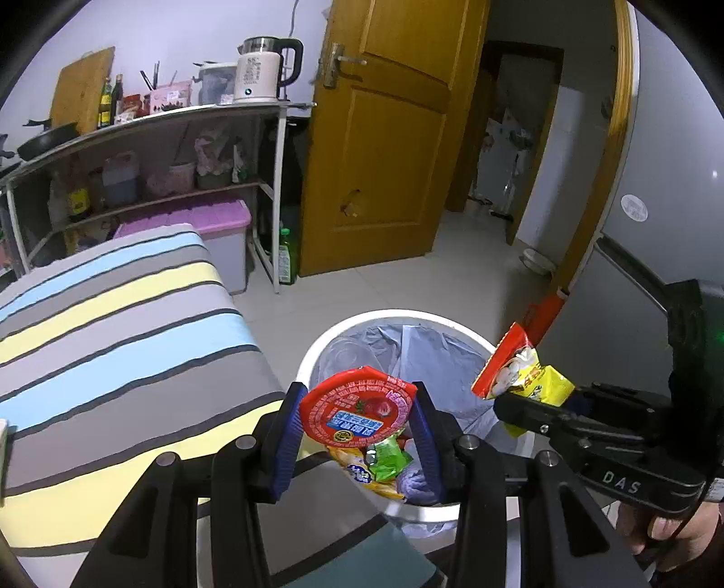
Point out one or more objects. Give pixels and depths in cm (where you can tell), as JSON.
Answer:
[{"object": "purple-lidded box", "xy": [213, 222], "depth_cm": 82.3}, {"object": "striped cloth", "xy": [113, 326]}, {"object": "red foil lid", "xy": [360, 410], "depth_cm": 10.5}, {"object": "yellow wooden door", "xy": [385, 136], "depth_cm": 96.5}, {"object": "white trash bin", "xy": [317, 348], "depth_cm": 27.1}, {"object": "metal shelf rack", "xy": [181, 131], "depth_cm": 80.9}]

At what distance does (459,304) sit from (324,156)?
0.89 m

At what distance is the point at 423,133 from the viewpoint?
3.416 ft

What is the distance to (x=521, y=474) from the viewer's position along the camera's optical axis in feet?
0.21

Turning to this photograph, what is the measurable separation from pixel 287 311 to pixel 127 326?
84.6cm

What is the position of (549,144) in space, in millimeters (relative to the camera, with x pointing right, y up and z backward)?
(1546, 1389, -1529)

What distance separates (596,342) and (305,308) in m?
0.95

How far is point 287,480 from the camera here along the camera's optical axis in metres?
0.08

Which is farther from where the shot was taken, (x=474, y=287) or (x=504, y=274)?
(x=504, y=274)

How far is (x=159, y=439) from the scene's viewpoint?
0.13 metres

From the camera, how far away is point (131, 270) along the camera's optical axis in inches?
9.81

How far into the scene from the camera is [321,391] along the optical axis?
3.84 inches

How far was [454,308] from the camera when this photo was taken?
1.23 meters

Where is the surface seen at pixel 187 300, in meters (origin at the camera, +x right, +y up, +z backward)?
(-0.164, 0.015, -0.231)

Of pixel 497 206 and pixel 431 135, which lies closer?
pixel 431 135

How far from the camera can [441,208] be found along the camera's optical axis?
1435 millimetres

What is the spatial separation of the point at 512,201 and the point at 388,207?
8.960 ft

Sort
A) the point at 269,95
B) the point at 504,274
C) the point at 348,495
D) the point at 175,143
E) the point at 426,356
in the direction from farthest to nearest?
the point at 504,274, the point at 175,143, the point at 269,95, the point at 426,356, the point at 348,495
